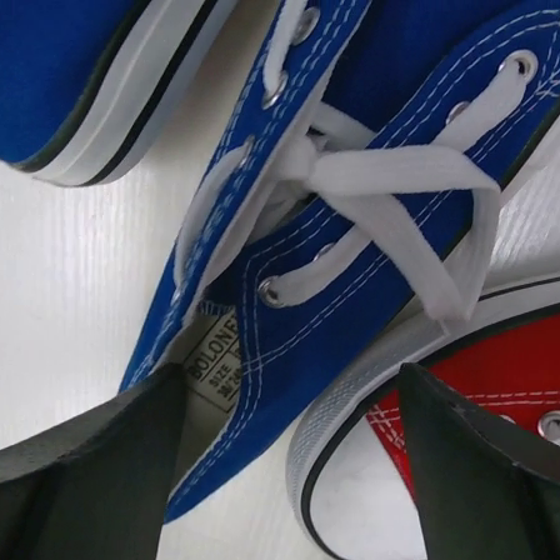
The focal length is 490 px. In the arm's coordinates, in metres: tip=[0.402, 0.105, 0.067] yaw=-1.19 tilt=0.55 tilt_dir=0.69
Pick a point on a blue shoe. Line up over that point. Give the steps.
Blue shoe: at (349, 199)
Where the gripper would land: (291, 370)
Gap right in the image ≈ 0.017 m
Gap up in the image ≈ 0.055 m
Image right, in the arm's axes = (cos(yaw), sin(yaw)) = (cos(-1.19), sin(-1.19)) = (0.372, -0.928)
Image up, in the arm's axes = (-sin(yaw), cos(yaw)) = (0.928, 0.372)
Move = gap right × image right + gap up × image up = 0.017 × (0.372, -0.928) + 0.055 × (0.928, 0.372) = (0.057, 0.005) m
New position = tip + move = (0.402, 0.105) + (0.057, 0.005) = (0.459, 0.110) m
Length of the move = √(0.057² + 0.005²) = 0.057 m
Lined up before moving (within 0.02 m)? 0.057 ≥ 0.02, so no
